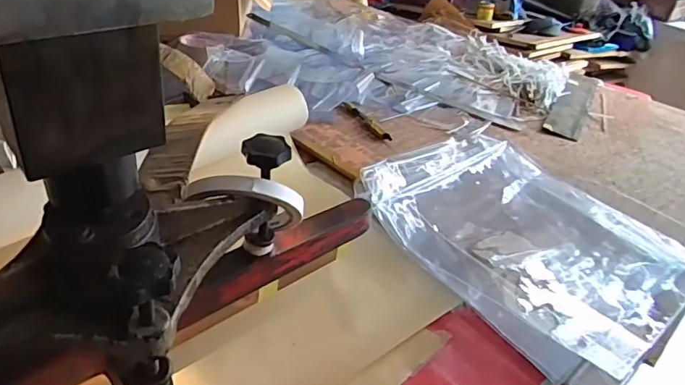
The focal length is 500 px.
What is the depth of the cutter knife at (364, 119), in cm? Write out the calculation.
Edge pixels: (347, 103), (390, 141)
Real span across the line of sight ~ 9.2 cm
Span in pixels = sqrt((390 - 347)**2 + (141 - 103)**2) = 57 px
Depth = focal length * real span / span in pixels = 500 * 9.2 / 57 = 80.7 cm
